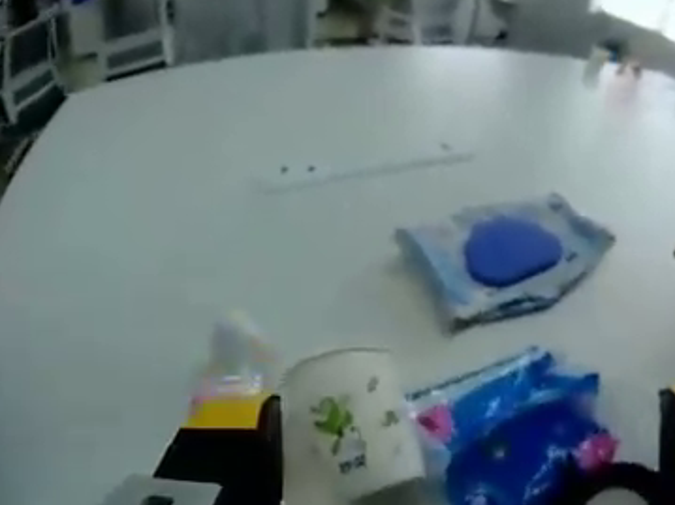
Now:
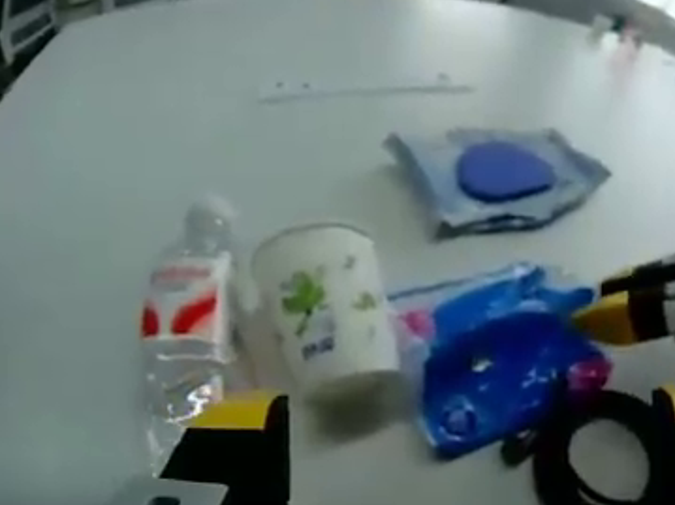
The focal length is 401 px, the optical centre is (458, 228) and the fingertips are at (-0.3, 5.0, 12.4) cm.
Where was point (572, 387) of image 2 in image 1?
[582, 464]
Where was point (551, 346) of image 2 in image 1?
[562, 429]
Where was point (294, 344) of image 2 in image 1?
[329, 459]
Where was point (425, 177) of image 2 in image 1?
[435, 269]
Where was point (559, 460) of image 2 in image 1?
out of view
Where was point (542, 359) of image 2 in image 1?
[554, 443]
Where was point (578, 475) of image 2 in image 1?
out of view
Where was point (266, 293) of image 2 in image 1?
[298, 414]
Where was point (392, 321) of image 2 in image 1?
[414, 427]
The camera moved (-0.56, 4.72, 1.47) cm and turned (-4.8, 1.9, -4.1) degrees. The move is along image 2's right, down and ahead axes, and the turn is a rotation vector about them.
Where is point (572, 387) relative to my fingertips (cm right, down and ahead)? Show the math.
Match in image 1: (582, 464)
Lens distortion: too large to triangulate
Depth by eye ≈ 22.3 cm
Right of the camera ≈ 6.9 cm
Down from the camera ≈ 9.7 cm
Offset = (right, down, depth) - fingertips = (6.9, 9.7, 22.3) - (-0.3, 5.0, 12.4) = (7.2, 4.7, 9.9) cm
Would the fingertips close on that exact spot? no
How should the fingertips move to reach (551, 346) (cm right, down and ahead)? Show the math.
Match in image 1: (562, 429)
Lens distortion: too large to triangulate
Depth by eye ≈ 24.4 cm
Right of the camera ≈ 6.0 cm
Down from the camera ≈ 7.6 cm
Offset = (right, down, depth) - fingertips = (6.0, 7.6, 24.4) - (-0.3, 5.0, 12.4) = (6.3, 2.6, 12.0) cm
Would the fingertips close on that exact spot? no
